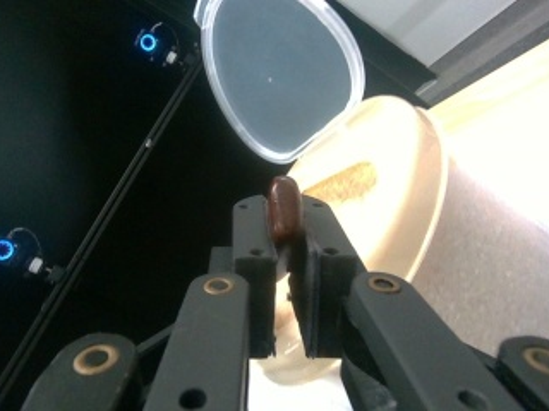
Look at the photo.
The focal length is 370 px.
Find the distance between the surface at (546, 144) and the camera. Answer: The camera sees the surface at (546, 144) at a depth of 312 mm.
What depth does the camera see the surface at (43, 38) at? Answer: The surface at (43, 38) has a depth from the camera of 1160 mm.
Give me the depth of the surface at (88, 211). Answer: The image puts the surface at (88, 211) at a depth of 1133 mm.
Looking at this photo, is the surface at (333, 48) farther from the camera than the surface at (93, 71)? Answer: no
